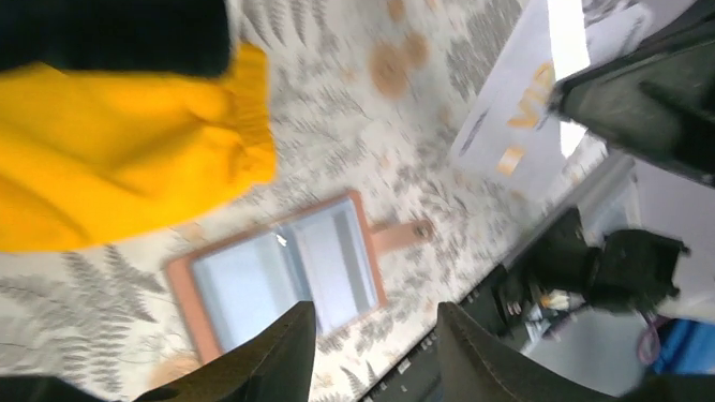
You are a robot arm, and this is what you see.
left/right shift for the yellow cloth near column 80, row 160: left by 15.0 cm
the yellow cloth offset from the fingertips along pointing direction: 9.8 cm
